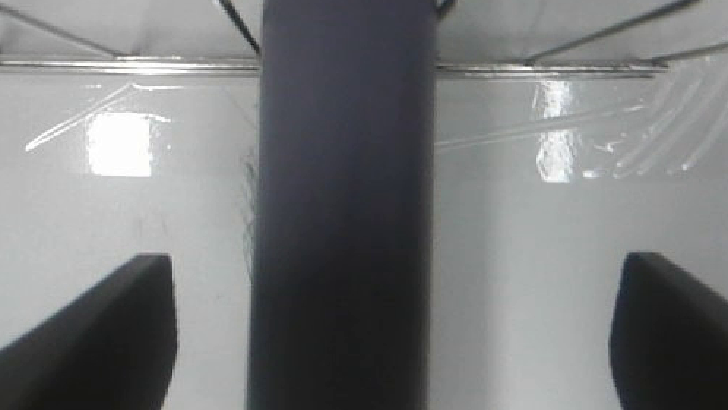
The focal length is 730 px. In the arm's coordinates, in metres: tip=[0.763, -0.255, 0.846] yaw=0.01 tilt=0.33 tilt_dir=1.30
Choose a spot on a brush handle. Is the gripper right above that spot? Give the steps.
Brush handle: at (347, 158)
Going straight down, the gripper lands at: (396, 308)
Offset right in the image: about -0.009 m
Offset up in the image: about 0.027 m
Image right, in the arm's axes = (cos(yaw), sin(yaw)) = (cos(0.01), sin(0.01)) = (1.000, 0.010)
Image up, in the arm's axes = (-sin(yaw), cos(yaw)) = (-0.010, 1.000)
Move = offset right * image right + offset up * image up = -0.009 * (1.000, 0.010) + 0.027 * (-0.010, 1.000) = (-0.009, 0.027) m
New position = tip + move = (0.763, -0.255) + (-0.009, 0.027) = (0.754, -0.228) m
Length of the move = sqrt((-0.009)^2 + 0.027^2) = 0.028 m
Lined up (within 0.02 m)? 0.028 >= 0.02, so no
